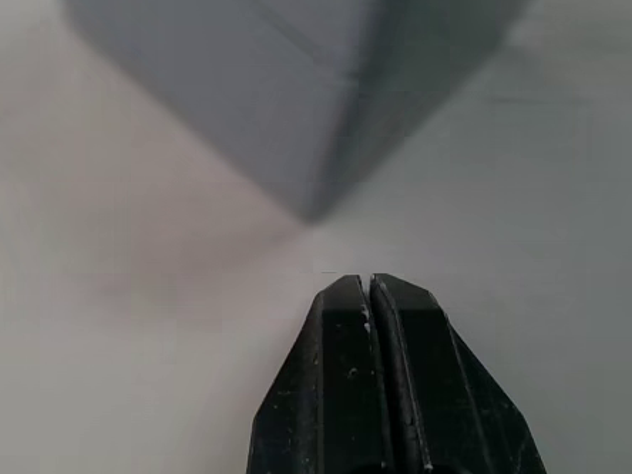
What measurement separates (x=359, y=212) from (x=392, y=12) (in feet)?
0.176

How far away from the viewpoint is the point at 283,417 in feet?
0.209

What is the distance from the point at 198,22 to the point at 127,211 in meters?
0.040

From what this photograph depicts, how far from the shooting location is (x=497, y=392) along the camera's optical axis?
6.6cm

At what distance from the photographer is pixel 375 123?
0.084 metres

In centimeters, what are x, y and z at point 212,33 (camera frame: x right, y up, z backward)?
(-1.5, 2.9, -8.0)

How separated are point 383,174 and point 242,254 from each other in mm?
34

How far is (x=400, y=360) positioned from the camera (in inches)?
2.66

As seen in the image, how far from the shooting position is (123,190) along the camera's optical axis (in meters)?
0.107

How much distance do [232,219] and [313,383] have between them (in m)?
0.051

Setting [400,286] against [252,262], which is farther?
[252,262]

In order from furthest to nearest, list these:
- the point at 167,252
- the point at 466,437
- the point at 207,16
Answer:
1. the point at 167,252
2. the point at 207,16
3. the point at 466,437

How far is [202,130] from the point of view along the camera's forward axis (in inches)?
4.41

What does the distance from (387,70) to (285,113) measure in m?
0.016

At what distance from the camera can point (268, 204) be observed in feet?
0.367

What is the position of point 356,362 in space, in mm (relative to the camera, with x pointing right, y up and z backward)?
(5, -15, -68)

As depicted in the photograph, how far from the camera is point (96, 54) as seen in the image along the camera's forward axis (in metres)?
0.123

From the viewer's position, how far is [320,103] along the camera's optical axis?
75 millimetres

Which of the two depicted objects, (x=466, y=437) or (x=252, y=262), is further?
(x=252, y=262)

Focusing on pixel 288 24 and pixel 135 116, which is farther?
pixel 135 116

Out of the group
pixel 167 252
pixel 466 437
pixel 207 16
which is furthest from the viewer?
pixel 167 252

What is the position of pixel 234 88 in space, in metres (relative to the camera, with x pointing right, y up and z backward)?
(-0.012, 0.022, -0.086)

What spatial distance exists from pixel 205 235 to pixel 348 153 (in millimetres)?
37
